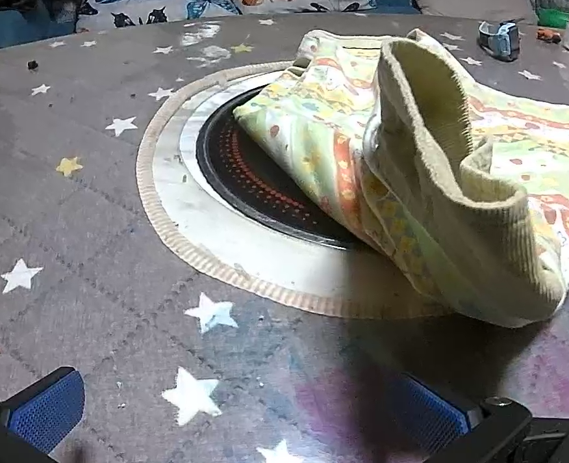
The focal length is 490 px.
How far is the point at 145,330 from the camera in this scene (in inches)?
8.06

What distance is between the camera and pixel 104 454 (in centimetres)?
15.8

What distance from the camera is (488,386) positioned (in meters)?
0.187

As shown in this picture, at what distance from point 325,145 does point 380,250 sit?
0.076 meters

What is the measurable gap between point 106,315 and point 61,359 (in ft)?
0.100

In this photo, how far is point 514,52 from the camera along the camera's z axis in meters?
0.506

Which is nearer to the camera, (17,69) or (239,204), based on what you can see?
(239,204)

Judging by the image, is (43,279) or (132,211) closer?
(43,279)

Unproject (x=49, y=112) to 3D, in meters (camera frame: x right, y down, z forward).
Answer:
(-0.199, -0.105, 0.372)

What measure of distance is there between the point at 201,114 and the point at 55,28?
4.768 ft

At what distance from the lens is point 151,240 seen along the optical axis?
25.0 cm

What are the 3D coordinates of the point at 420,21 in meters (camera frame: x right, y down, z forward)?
(0.191, -0.288, 0.604)

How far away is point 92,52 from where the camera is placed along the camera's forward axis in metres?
0.484

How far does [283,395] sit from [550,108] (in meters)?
0.371

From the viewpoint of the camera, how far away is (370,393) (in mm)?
185

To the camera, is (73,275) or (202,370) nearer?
(202,370)

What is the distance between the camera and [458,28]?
596mm

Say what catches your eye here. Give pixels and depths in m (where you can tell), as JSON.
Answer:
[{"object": "upturned corduroy band", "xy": [453, 162]}, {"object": "table", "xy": [256, 173], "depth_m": 0.305}]
